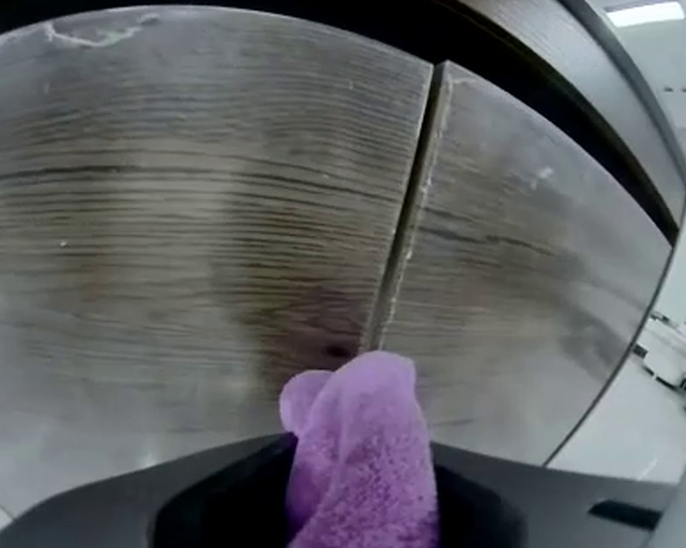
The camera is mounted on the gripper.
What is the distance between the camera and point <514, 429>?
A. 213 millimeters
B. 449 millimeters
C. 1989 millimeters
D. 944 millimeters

A

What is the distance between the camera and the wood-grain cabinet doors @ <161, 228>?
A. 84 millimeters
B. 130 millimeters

A

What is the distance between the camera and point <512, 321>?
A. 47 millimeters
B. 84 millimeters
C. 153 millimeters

C

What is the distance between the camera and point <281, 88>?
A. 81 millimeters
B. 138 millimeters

A

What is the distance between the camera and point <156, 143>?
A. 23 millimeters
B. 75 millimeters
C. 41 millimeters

B

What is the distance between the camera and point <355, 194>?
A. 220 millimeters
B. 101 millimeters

B

